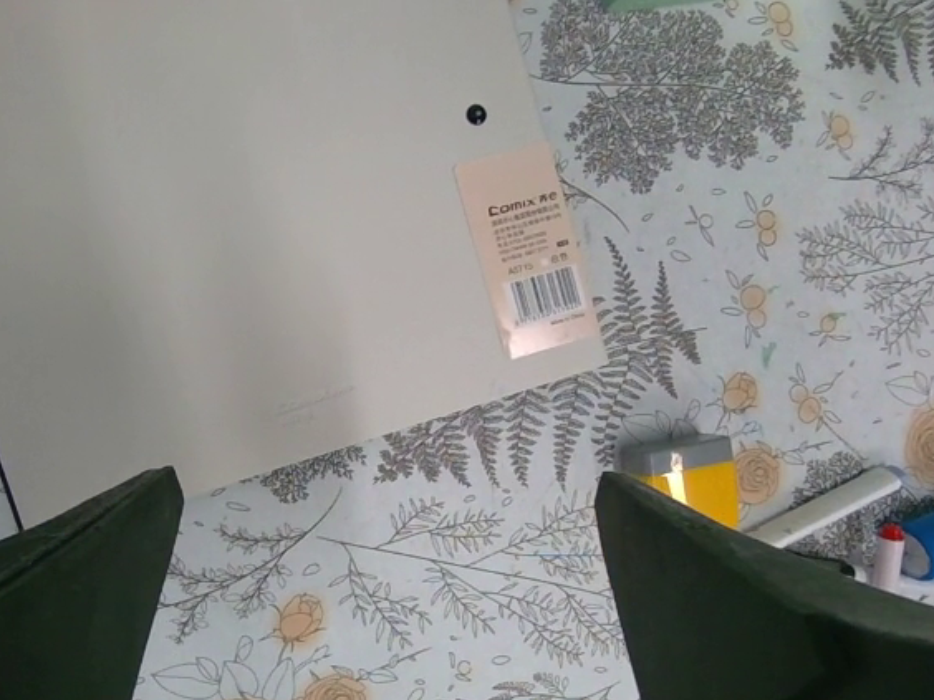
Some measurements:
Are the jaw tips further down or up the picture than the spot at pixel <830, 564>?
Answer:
up
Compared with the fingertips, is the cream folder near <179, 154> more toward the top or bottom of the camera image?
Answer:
top
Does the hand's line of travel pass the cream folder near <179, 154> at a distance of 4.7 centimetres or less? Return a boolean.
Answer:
false
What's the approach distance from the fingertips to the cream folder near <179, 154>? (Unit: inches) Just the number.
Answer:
6.2
